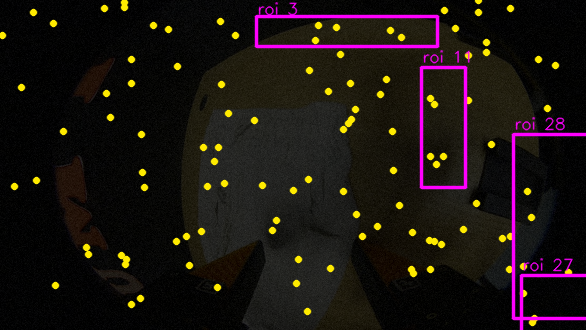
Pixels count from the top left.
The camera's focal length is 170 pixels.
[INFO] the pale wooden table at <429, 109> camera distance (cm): 9.9
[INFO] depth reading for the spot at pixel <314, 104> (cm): 16.1
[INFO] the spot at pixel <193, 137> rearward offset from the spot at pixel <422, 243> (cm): 37.4
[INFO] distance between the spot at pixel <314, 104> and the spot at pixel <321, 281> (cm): 21.7
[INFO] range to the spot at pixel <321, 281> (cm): 14.6
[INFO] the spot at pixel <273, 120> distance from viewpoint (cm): 19.7
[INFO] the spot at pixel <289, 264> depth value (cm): 17.3
